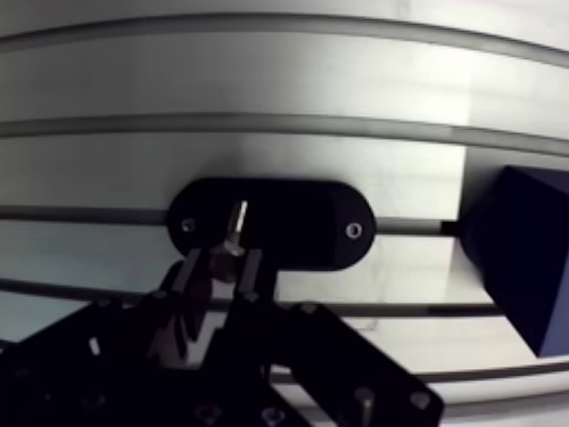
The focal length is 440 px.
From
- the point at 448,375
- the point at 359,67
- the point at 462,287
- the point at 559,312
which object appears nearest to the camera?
the point at 559,312

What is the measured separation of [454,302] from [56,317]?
0.246 m

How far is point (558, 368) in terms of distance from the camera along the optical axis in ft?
0.824

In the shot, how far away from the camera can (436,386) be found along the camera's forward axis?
0.836 feet

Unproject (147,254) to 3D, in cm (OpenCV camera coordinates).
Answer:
(-7.6, 2.2, 23.2)

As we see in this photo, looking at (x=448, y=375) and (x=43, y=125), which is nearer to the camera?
(x=43, y=125)

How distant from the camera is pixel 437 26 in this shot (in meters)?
0.192

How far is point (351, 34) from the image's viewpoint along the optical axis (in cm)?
19.6

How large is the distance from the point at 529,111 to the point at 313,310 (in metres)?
0.164

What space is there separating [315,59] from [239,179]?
68 mm

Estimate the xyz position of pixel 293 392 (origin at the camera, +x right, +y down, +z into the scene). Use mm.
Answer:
(5, 111, 255)

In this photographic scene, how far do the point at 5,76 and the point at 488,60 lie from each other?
0.264 metres

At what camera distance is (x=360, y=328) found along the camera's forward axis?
0.242m

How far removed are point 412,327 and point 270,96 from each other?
5.93 inches

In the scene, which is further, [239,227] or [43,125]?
[43,125]

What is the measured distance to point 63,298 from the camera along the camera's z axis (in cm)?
24.4

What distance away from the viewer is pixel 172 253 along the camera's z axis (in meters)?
0.231

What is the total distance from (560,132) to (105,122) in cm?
24.8

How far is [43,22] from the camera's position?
195mm

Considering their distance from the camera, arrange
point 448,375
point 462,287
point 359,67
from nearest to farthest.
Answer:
point 359,67 → point 462,287 → point 448,375

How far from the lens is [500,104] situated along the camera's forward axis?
0.659ft

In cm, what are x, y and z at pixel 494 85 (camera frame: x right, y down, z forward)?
(10.7, -6.6, 19.8)

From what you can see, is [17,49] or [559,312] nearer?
[559,312]
